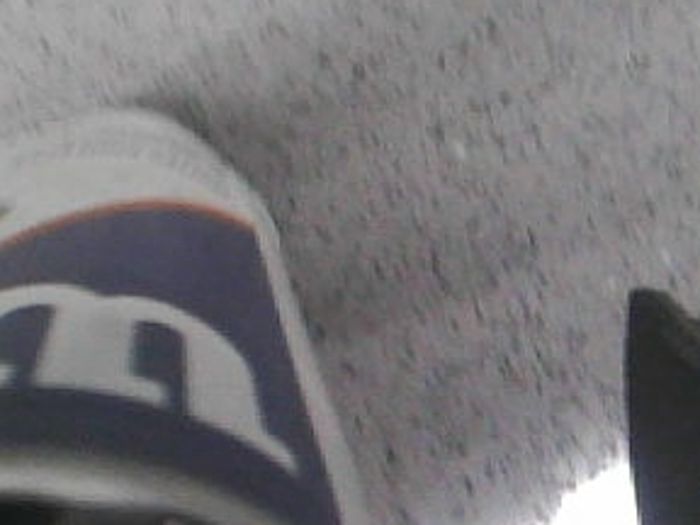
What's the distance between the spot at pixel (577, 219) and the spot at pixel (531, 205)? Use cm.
Roughly 1.2 cm in a straight line.
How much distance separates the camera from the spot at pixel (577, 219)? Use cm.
30.0 cm, roughly.
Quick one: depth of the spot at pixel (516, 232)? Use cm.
The spot at pixel (516, 232) sits about 30.0 cm away.
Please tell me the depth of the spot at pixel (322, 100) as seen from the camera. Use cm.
Looks like 30.4 cm.
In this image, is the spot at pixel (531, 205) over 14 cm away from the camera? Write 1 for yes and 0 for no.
1
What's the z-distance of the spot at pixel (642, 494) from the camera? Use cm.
I'd estimate 12.1 cm.
